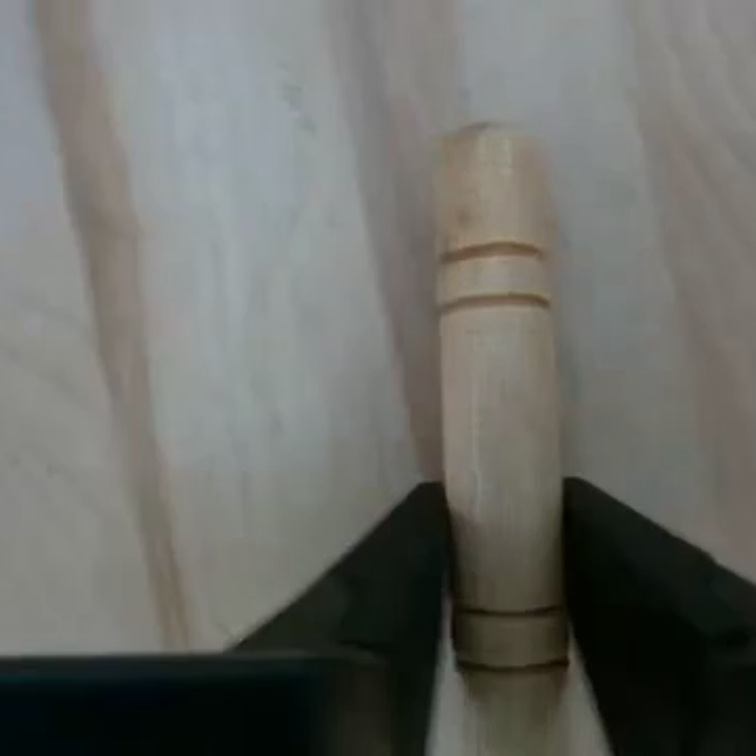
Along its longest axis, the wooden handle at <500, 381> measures 7.4 cm.
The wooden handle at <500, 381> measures 1.6 cm across.
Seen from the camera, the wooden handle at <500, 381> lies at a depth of 9.3 cm.
